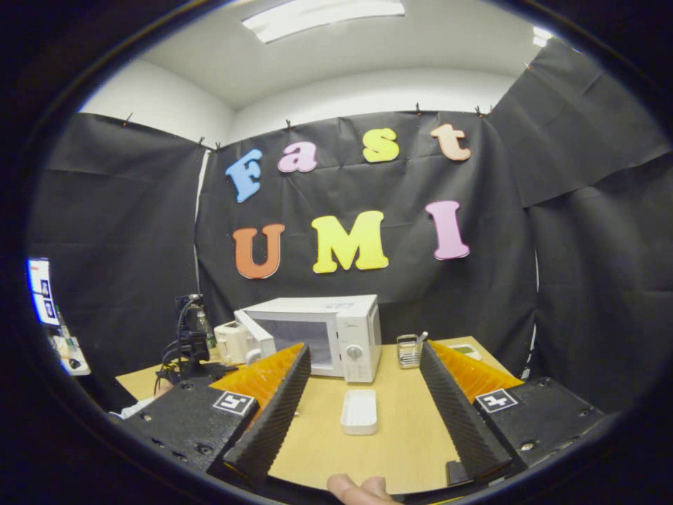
<question>Could you estimate how far the point at (230, 299) is from the camera (centimeters)? Tell me briefly.</question>
<answer>About 110.1 cm from the camera.</answer>
<question>Could you estimate how far the point at (262, 405) is from the camera (centimeters)? Tell me briefly.</question>
<answer>About 7.2 cm from the camera.</answer>
<question>Could you estimate how far the point at (243, 398) is from the camera (centimeters)? Tell me briefly.</question>
<answer>About 6.9 cm from the camera.</answer>
<question>Could you estimate how far the point at (321, 315) is from the camera (centimeters)? Tell me briefly.</question>
<answer>About 58.8 cm from the camera.</answer>
<question>Could you estimate how far the point at (450, 173) is from the camera (centimeters)? Tell me briefly.</question>
<answer>About 94.1 cm from the camera.</answer>
<question>Could you estimate how far the point at (340, 216) is from the camera (centimeters)? Tell me briefly.</question>
<answer>About 107.5 cm from the camera.</answer>
<question>How far is the point at (409, 102) from where the picture was taken (centimeters)? Tell me briefly.</question>
<answer>Roughly 109.7 cm from the viewpoint.</answer>
<question>Length of the straight line joining the point at (321, 315) and the point at (450, 173) (centimeters)? Tell me briefly.</question>
<answer>About 94.6 cm apart.</answer>
